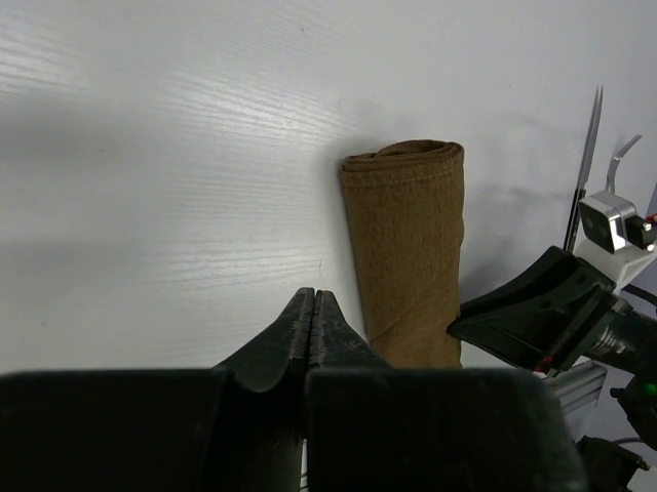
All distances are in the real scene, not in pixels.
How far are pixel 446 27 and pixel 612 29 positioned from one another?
0.278 m

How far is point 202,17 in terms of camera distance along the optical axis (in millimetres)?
203

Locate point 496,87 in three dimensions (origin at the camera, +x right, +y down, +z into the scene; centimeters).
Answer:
(14.7, -14.6, 35.5)

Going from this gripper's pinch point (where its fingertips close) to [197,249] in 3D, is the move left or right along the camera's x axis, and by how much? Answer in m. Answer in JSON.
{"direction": "left", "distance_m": 0.073}

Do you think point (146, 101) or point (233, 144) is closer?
point (146, 101)

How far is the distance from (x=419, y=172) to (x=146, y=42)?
0.165 m

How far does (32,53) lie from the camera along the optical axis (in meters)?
0.169

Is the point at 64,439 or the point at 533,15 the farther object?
the point at 533,15

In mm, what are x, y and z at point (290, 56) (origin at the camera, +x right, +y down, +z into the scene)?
(-24, -115, 236)

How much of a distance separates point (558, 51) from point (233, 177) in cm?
36.1

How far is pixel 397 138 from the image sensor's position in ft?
0.994

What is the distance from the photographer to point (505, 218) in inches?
16.62

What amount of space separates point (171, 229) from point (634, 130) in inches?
24.74

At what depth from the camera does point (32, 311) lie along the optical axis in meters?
0.194

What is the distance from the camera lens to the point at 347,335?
9.6cm

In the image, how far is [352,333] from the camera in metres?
0.099

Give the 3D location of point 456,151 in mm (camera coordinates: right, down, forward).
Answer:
(81, -65, 260)

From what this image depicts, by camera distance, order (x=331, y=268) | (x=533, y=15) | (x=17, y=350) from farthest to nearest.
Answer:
(x=533, y=15)
(x=331, y=268)
(x=17, y=350)

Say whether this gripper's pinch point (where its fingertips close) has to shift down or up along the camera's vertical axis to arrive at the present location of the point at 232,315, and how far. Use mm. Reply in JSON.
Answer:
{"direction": "down", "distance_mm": 25}

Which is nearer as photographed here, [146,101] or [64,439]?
[64,439]

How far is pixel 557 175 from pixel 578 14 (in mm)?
163

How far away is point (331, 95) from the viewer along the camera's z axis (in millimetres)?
259

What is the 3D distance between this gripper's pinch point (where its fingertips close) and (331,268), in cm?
15.0

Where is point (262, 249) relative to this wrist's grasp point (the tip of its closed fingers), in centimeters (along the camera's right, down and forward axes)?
(-3.9, -1.8, 11.1)

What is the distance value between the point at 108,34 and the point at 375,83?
164 mm

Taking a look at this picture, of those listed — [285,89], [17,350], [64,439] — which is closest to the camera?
[64,439]

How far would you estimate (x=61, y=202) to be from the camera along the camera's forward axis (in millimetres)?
189
